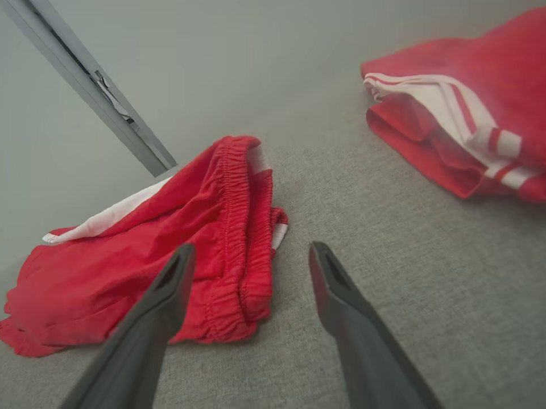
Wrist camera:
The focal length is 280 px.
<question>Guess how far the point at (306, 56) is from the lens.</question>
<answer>The camera is 0.594 meters from the point at (306, 56).</answer>
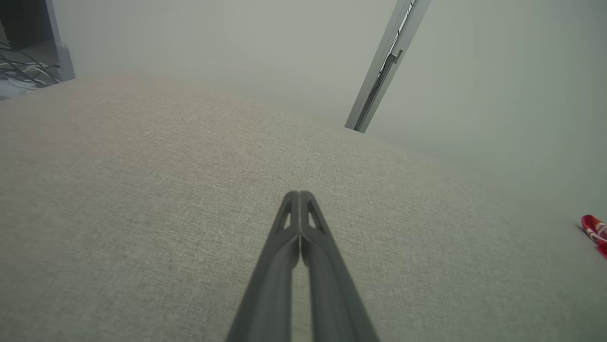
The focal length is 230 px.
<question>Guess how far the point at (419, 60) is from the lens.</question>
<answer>The camera is 0.613 meters from the point at (419, 60).</answer>
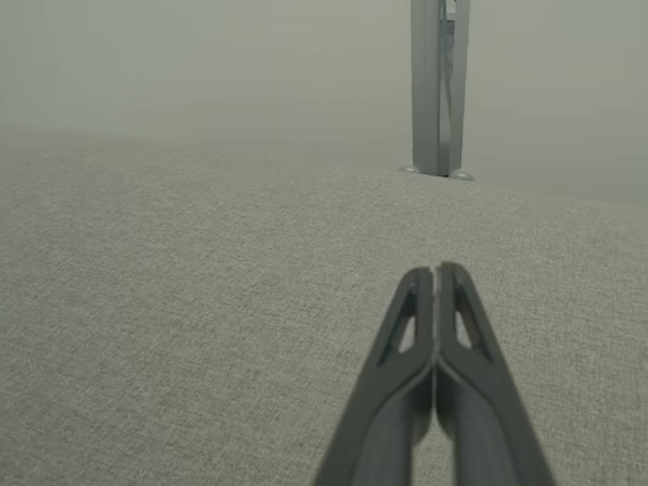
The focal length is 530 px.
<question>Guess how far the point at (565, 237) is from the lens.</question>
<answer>The camera is 0.330 meters from the point at (565, 237).</answer>
